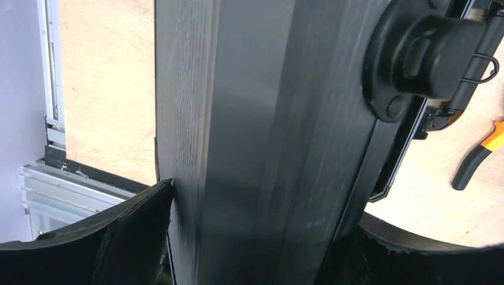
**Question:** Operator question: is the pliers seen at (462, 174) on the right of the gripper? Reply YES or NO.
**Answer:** YES

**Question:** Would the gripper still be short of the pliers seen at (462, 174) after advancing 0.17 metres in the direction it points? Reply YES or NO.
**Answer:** NO

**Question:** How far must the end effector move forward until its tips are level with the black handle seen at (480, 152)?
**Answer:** Close to 0.10 metres.

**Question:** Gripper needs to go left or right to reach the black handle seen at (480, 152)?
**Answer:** Right, I think.

